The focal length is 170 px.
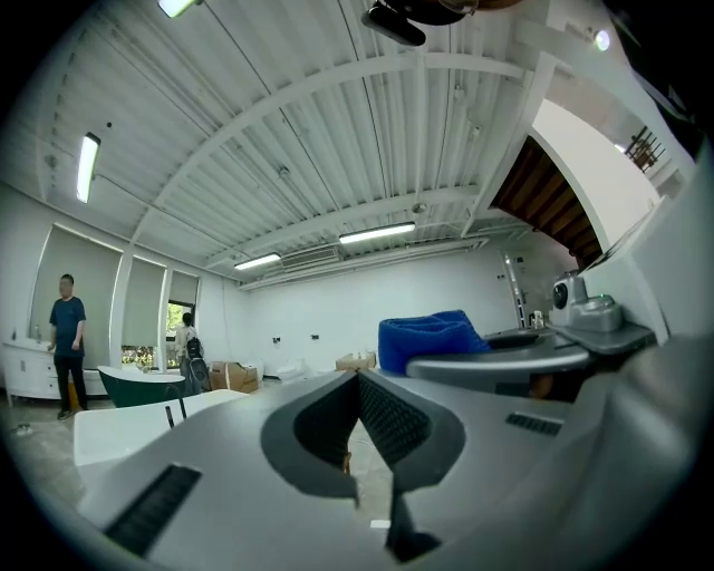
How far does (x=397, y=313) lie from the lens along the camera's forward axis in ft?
11.40

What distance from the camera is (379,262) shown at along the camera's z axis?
371.5cm

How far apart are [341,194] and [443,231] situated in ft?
7.77

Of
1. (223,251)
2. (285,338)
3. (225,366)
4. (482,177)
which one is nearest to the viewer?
(482,177)

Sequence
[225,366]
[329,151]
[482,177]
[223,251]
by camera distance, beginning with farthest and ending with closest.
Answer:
1. [223,251]
2. [225,366]
3. [482,177]
4. [329,151]

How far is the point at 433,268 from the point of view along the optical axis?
3.51 meters

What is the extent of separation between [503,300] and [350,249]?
11.985ft

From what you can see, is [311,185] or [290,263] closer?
[311,185]

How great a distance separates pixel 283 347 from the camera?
3.84 meters

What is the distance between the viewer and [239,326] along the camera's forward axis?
155.65 inches

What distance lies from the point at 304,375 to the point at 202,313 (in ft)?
8.94

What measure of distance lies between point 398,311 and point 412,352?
3.51 metres

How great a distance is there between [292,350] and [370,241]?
3123 mm

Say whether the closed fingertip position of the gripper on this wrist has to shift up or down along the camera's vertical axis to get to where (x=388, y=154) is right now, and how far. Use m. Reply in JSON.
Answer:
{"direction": "up", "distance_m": 1.539}

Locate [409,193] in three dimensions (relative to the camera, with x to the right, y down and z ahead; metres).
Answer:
(0.780, -1.367, 2.245)

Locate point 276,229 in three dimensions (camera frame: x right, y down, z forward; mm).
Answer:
(-1392, -984, 2669)

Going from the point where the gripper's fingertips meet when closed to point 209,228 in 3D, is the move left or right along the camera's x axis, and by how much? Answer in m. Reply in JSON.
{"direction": "left", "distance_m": 2.464}

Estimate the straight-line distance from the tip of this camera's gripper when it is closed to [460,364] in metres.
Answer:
0.06

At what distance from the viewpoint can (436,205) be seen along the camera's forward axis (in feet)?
8.33

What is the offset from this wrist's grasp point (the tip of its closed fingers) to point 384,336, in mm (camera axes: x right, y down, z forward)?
(11, -18, 6)

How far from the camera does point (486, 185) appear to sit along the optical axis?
1.76 m

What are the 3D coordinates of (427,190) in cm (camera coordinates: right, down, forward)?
(104.8, -142.4, 219.6)

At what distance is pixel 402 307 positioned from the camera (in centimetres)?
348.2

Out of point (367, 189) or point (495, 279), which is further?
point (495, 279)

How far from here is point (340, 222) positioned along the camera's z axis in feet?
7.98

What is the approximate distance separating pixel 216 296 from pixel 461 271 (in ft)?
19.02

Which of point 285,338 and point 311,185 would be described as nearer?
point 311,185
